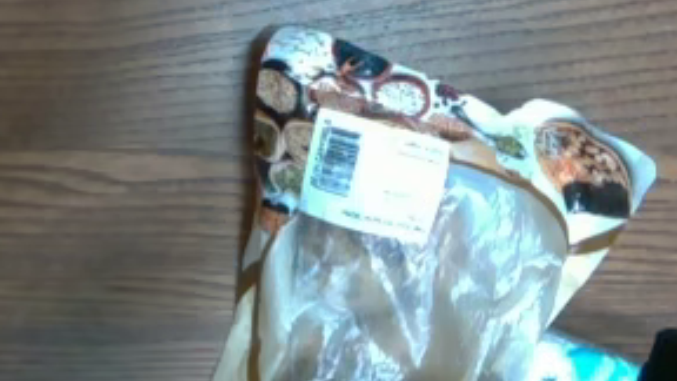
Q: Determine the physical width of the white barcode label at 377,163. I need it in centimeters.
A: 4.8 cm.
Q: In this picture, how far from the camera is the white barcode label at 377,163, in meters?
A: 0.270 m.
